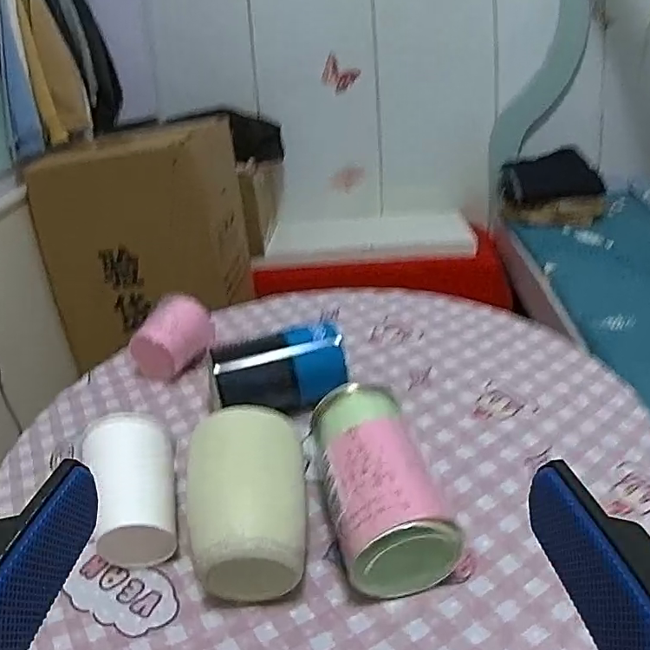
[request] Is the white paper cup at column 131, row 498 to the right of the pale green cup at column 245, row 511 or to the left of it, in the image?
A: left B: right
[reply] A
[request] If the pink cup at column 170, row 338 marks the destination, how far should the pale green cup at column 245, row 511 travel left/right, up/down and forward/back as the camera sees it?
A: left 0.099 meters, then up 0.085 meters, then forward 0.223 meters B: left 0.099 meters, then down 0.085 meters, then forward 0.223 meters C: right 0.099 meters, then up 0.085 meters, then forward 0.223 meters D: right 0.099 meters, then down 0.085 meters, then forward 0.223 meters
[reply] A
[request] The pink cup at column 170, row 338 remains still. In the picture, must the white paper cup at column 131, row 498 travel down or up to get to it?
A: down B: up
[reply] B
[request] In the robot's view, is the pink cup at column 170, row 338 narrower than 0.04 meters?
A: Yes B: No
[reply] B
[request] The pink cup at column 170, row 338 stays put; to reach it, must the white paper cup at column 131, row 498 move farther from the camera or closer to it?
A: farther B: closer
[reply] A
